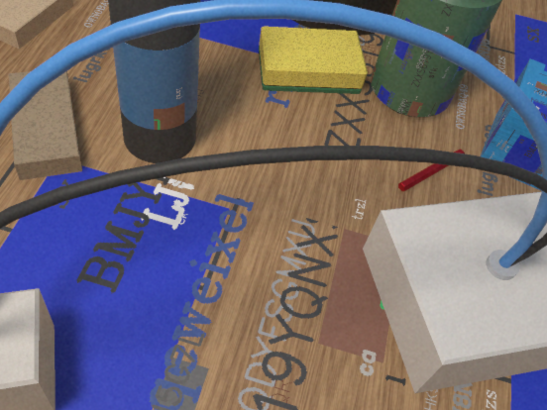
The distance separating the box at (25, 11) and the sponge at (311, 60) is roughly 26.4 cm.
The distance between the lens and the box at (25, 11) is 53.1 cm.
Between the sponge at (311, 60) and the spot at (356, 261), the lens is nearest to the spot at (356, 261).
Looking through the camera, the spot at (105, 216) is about 43.8 cm away.
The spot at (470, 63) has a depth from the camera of 25.5 cm.
